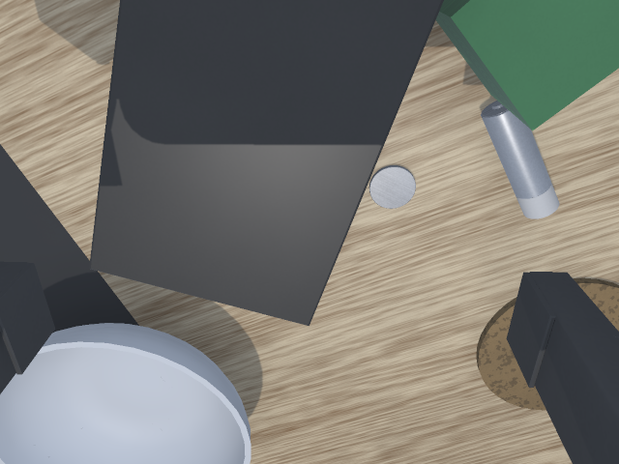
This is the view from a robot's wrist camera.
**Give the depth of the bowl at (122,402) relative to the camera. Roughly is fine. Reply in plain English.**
Measured from the camera, the bowl at (122,402) is 28 cm away.

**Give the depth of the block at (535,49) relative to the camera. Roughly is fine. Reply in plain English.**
Measured from the camera, the block at (535,49) is 14 cm away.

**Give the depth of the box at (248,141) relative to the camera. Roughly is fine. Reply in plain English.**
Measured from the camera, the box at (248,141) is 14 cm away.

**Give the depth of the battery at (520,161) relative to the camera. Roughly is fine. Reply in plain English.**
Measured from the camera, the battery at (520,161) is 19 cm away.

